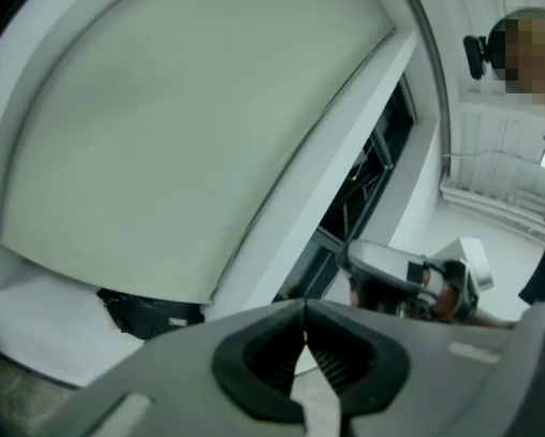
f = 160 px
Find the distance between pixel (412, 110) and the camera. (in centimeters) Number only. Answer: 89.4
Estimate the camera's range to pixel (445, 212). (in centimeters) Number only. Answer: 146.6
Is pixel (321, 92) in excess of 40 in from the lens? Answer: no
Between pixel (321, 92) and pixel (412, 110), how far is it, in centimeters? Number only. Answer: 113.9
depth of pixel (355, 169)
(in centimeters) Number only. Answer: 122.3
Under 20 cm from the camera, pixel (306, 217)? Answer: no
